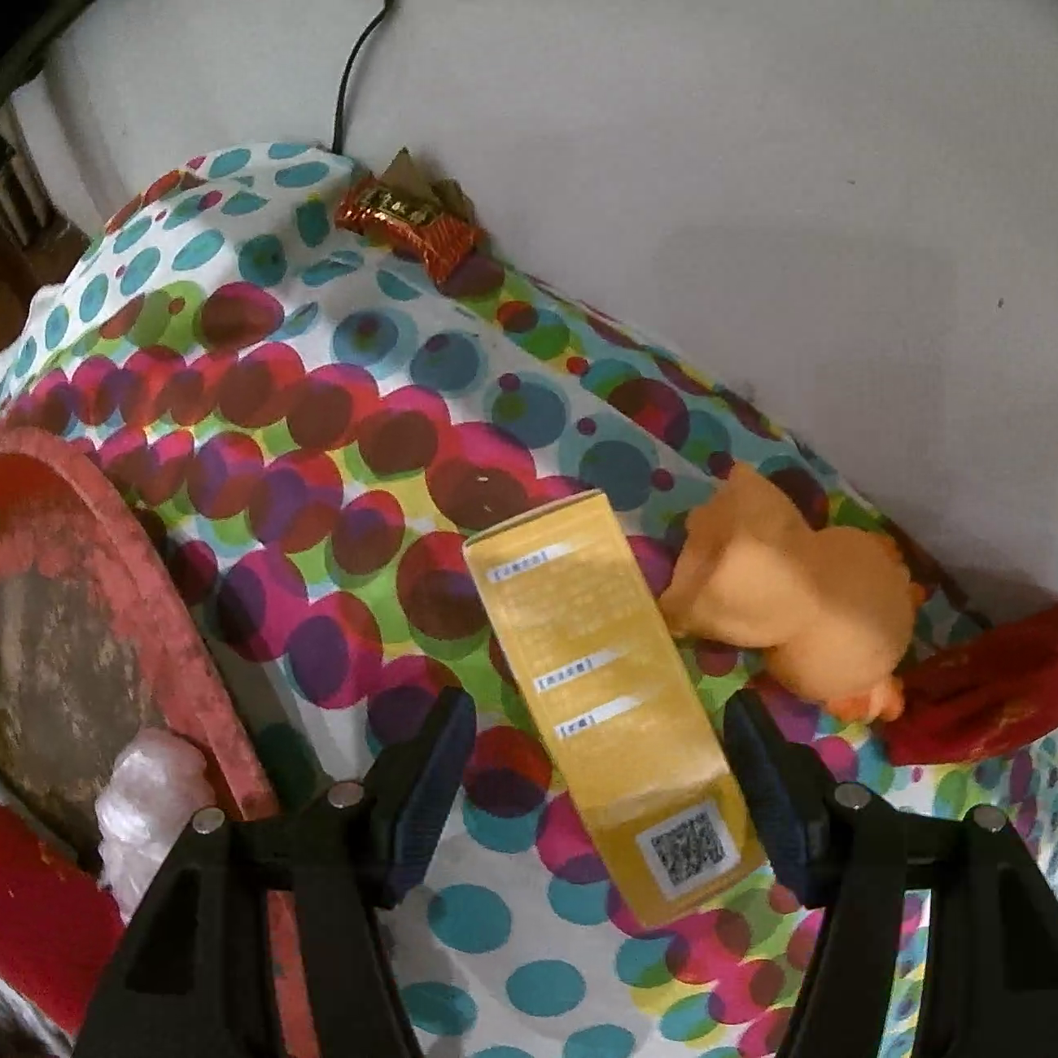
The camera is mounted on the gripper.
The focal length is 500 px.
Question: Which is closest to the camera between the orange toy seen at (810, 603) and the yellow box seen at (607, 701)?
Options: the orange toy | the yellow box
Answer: the yellow box

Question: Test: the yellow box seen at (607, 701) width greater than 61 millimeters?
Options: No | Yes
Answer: No

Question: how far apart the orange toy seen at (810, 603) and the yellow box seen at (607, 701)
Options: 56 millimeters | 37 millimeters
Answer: 56 millimeters

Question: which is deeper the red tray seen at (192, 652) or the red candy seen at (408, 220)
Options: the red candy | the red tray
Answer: the red candy

